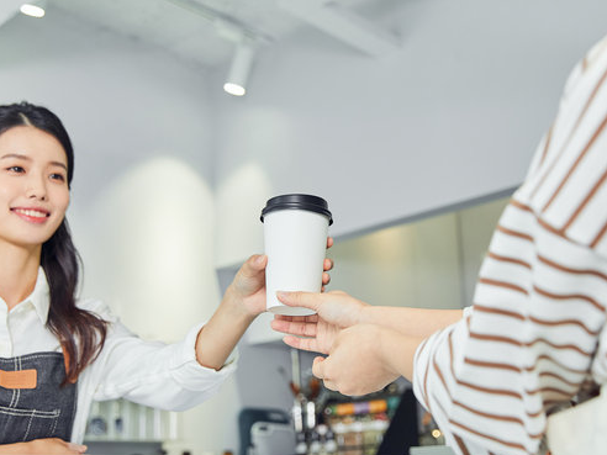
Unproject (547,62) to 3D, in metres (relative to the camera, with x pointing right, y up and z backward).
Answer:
(0.89, 0.60, -2.95)

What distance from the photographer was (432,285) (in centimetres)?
450

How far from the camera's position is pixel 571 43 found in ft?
9.53

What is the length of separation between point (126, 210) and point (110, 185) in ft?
0.46

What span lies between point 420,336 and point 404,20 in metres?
2.91

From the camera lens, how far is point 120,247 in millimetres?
3850

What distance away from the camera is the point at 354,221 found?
11.5 ft

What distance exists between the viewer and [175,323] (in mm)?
3991

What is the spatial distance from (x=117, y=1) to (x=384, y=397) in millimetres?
2424

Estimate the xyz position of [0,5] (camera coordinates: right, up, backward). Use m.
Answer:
(-1.04, 0.76, -2.83)

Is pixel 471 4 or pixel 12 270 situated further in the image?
pixel 471 4

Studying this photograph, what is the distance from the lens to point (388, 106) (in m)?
3.52

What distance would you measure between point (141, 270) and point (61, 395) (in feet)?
7.89

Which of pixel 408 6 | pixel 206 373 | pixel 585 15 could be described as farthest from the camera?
pixel 408 6

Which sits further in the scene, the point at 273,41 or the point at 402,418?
the point at 273,41

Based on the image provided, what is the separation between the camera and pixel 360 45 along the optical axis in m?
3.50

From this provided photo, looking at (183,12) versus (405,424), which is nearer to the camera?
(405,424)

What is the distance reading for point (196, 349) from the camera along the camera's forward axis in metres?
1.54

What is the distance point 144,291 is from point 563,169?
11.6ft

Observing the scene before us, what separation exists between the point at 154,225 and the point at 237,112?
2.51 ft

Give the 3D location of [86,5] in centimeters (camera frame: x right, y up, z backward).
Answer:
(-104, 106, -395)

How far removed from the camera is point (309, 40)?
157 inches

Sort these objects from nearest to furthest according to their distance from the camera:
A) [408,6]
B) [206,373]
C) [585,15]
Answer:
[206,373], [585,15], [408,6]
